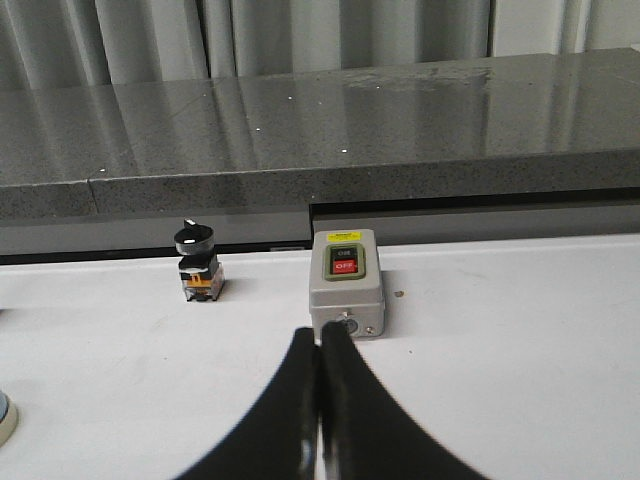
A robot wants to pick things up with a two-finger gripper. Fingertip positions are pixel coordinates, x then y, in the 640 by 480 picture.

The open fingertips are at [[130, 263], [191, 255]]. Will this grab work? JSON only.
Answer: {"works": false, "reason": "finger_hits_object"}

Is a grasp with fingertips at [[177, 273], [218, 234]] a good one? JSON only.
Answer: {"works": true}

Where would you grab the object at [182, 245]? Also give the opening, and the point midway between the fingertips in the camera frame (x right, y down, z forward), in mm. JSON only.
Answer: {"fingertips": [[166, 259], [228, 246]], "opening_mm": 56, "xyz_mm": [-109, 22, 452]}

